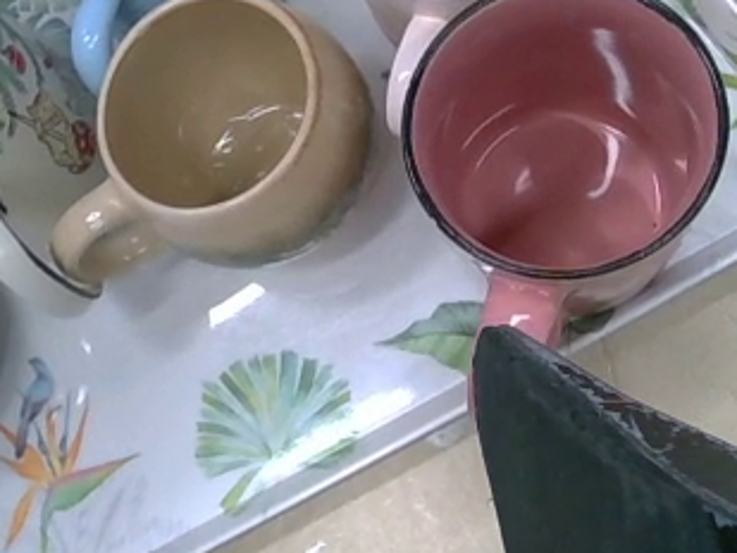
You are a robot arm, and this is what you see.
Measured from the camera, the closer of the spot at [20, 258] and the spot at [67, 187] is the spot at [20, 258].
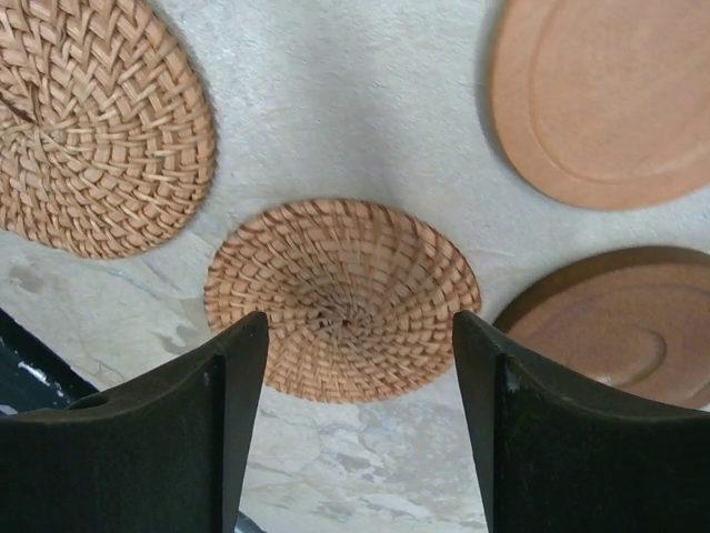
Measured from the camera, the closer of the spot at [45, 49] and the spot at [79, 280] is the spot at [45, 49].
